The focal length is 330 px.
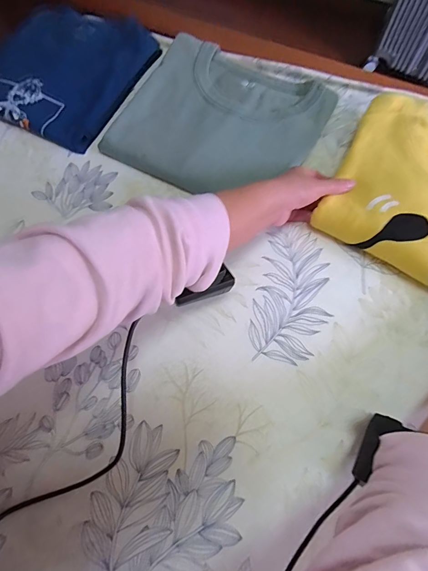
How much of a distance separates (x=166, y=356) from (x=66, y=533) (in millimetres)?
197

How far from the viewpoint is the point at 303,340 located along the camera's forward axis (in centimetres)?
39.3

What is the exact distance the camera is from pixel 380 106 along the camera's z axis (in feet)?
1.510

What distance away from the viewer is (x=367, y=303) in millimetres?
410

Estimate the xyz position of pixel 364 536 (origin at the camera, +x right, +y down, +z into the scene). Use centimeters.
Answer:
(10.6, 17.7, 23.3)

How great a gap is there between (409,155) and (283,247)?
0.651 ft

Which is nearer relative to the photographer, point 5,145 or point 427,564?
point 427,564

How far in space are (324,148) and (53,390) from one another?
50.2 centimetres

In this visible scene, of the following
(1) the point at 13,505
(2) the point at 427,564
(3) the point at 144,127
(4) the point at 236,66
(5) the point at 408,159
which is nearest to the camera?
(2) the point at 427,564

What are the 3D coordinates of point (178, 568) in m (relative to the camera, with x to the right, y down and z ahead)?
(-0.034, 0.275, 0.321)

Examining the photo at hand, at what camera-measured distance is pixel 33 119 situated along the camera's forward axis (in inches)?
20.40

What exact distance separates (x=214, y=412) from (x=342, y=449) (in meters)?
0.142

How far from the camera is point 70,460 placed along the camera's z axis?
1.167ft

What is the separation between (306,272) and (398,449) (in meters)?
0.217

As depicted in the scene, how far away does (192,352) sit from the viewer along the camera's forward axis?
1.276ft

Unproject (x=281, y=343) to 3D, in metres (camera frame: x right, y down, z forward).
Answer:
(0.080, 0.069, 0.392)

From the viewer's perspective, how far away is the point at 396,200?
40.4 centimetres

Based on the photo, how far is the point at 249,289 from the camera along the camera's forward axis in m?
0.415

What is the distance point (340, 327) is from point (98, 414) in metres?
0.301

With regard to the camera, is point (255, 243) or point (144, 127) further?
point (144, 127)

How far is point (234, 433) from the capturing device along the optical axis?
36.0cm

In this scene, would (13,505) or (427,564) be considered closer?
(427,564)

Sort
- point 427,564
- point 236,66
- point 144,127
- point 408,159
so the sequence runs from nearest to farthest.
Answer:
point 427,564
point 408,159
point 144,127
point 236,66
